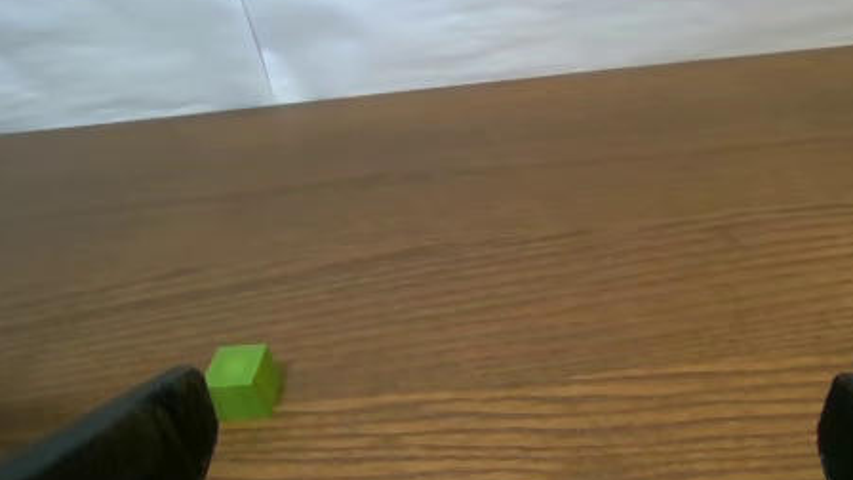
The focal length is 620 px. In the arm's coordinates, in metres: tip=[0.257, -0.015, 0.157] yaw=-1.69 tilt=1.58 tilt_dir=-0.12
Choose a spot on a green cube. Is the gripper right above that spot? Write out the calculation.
Green cube: at (244, 380)
Going straight down, the gripper lands: below the image
Gap right in the image ~ -0.153 m
Gap up in the image ~ 0.127 m
Image right, in the arm's axes = (cos(yaw), sin(yaw)) = (cos(-1.69), sin(-1.69)) = (-0.119, -0.993)
Image up, in the arm's axes = (-sin(yaw), cos(yaw)) = (0.993, -0.119)
Move = gap right * image right + gap up * image up = -0.153 * (-0.119, -0.993) + 0.127 * (0.993, -0.119) = (0.144, 0.137) m
Goal = tip + move = (0.257, -0.015) + (0.144, 0.137) = (0.401, 0.122) m
Distance to move = sqrt(0.144**2 + 0.137**2) = 0.199 m
Lined up (within 0.02 m)? 0.199 >= 0.02, so no
